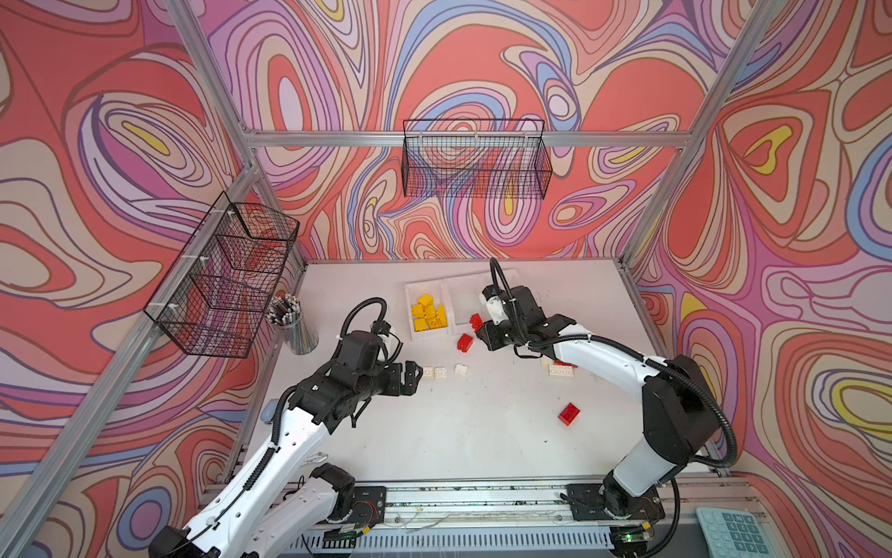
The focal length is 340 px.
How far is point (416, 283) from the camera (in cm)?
108.1
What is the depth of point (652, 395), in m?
0.458
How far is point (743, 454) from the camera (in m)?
0.787
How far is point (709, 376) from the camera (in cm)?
88.7
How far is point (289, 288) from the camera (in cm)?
120.9
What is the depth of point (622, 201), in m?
1.118
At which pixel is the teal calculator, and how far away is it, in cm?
(738, 534), 69.7 cm
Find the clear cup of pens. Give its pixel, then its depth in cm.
(285, 312), 88.6 cm
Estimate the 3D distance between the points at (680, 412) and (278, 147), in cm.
110.2
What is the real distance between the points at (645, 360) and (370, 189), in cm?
89.5
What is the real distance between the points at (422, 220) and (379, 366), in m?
0.635
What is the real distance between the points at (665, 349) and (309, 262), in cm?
124.6
